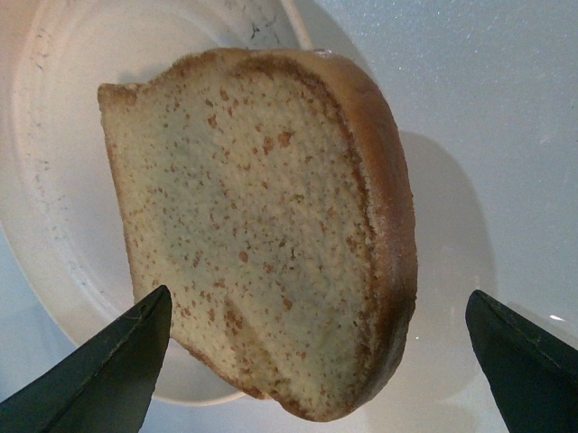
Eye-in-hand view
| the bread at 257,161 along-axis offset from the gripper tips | 1.6 cm. |
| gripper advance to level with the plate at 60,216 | 11.3 cm. |
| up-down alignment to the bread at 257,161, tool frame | Up by 3.5 cm. |
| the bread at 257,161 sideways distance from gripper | Left by 1.6 cm. |
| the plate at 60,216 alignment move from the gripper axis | Left by 14.7 cm, down by 3.7 cm. |
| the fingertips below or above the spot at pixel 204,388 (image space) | Above. |
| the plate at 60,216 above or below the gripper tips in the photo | Above. |
